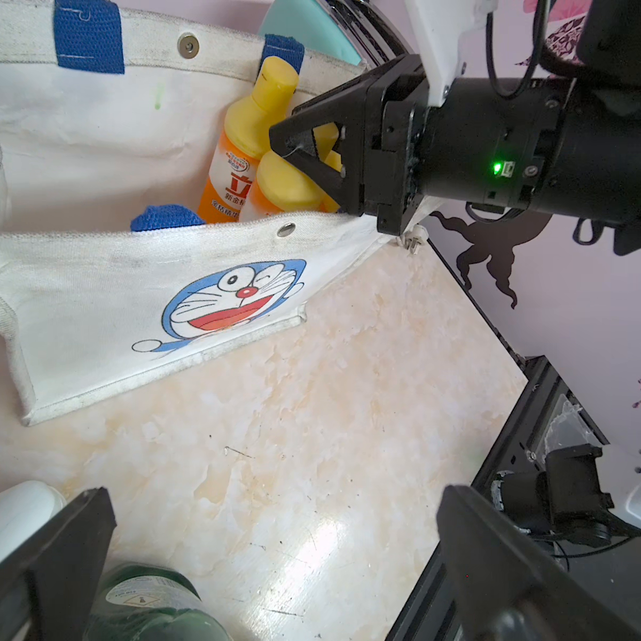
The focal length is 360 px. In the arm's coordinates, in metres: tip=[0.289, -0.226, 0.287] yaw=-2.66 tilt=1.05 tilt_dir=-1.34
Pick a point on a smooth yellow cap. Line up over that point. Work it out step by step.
Smooth yellow cap: at (277, 76)
Going straight down, the gripper lands at: (145, 524)
Error right in the image ~ 0.018 m
Error up in the image ~ 0.254 m
Image right, in the arm's axes = (cos(yaw), sin(yaw)) = (cos(-2.66), sin(-2.66)) = (-0.886, -0.463)
Image up, in the arm's axes = (-sin(yaw), cos(yaw)) = (0.463, -0.886)
Move = error right * image right + error up * image up = 0.018 * (-0.886, -0.463) + 0.254 * (0.463, -0.886) = (0.102, -0.233) m
New position = tip + move = (0.289, -0.226) + (0.102, -0.233) = (0.391, -0.459) m
Distance to move = sqrt(0.102**2 + (-0.233)**2) = 0.254 m
Lined up before the move (within 0.02 m)? 0.254 >= 0.02, so no
